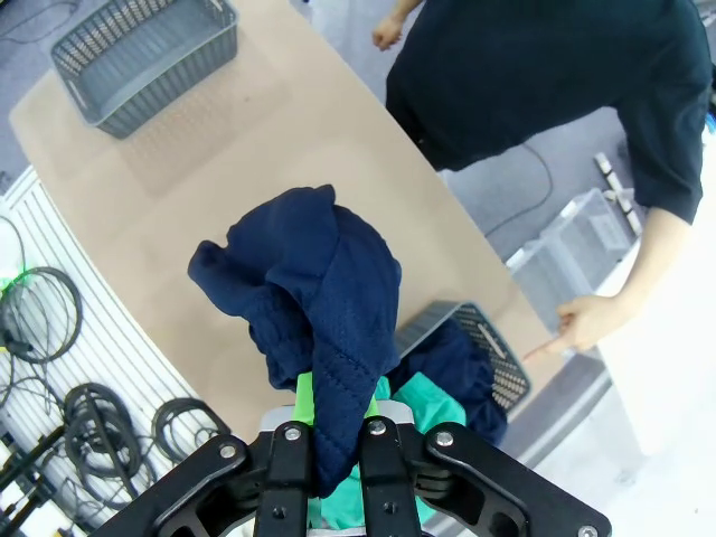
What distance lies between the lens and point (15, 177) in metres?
1.308

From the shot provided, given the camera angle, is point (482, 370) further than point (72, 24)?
No

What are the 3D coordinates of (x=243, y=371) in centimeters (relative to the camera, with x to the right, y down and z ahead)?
(-20.4, 16.6, 69.4)

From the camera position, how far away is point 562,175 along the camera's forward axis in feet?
5.843

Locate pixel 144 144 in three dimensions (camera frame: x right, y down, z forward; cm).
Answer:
(-38.4, -24.2, 64.0)

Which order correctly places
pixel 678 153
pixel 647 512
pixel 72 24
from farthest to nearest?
pixel 72 24
pixel 647 512
pixel 678 153

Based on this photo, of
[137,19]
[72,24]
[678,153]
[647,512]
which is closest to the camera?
[678,153]

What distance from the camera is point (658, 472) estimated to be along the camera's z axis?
1.198m

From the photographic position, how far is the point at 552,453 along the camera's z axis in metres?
1.756

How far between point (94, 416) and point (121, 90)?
26.86 inches

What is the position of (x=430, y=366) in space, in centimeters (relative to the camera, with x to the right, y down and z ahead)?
(10.9, 13.2, 60.0)

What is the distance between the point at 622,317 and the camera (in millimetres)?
549

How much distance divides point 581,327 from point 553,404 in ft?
4.988

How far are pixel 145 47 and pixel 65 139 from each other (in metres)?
0.235

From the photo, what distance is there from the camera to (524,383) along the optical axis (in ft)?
2.166

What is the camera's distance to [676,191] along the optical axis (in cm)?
48.4

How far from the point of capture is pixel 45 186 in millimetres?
607

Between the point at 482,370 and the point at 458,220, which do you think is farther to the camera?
the point at 458,220

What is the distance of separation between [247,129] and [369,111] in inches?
8.81

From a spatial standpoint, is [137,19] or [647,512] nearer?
[137,19]

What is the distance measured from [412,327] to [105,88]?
733mm

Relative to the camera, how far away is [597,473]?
4.734ft

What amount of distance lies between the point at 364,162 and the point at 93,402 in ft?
2.515
